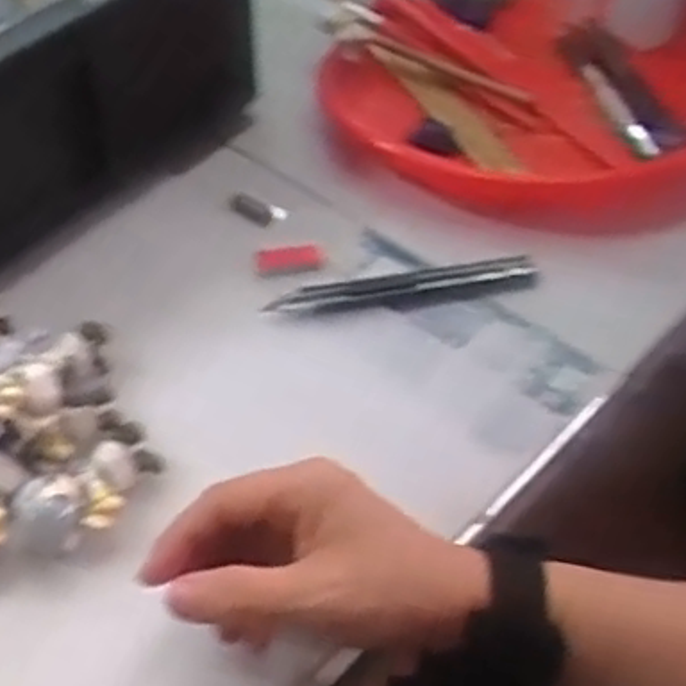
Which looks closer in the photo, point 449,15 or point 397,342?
point 397,342

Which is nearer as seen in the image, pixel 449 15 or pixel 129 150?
pixel 129 150

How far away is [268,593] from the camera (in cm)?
37.6

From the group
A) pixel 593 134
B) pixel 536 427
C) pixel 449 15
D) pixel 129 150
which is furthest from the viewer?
pixel 449 15

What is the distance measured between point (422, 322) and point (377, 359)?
32 mm

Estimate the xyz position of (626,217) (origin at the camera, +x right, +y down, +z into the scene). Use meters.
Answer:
(0.150, -0.067, 0.582)

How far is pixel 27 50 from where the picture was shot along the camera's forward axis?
47.5cm

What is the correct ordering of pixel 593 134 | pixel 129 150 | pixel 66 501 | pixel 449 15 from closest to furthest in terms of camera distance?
pixel 66 501 < pixel 129 150 < pixel 593 134 < pixel 449 15

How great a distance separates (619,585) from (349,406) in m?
0.151

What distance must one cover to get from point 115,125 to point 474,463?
0.250m

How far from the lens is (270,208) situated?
0.591m

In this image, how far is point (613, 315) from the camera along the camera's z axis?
545 mm

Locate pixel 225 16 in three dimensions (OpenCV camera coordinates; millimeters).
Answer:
(-60, -167, 546)

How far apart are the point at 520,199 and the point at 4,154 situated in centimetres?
26.5

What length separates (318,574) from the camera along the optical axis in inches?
14.98

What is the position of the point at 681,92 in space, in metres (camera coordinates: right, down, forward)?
(0.197, -0.147, 0.644)

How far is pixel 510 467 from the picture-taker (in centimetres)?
48.2

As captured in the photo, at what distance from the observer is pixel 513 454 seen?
485mm

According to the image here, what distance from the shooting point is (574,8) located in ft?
2.363

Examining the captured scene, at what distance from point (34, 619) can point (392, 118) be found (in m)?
0.334

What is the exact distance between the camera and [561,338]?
53.2cm

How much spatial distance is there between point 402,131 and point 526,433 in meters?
0.197

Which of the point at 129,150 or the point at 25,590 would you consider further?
the point at 129,150
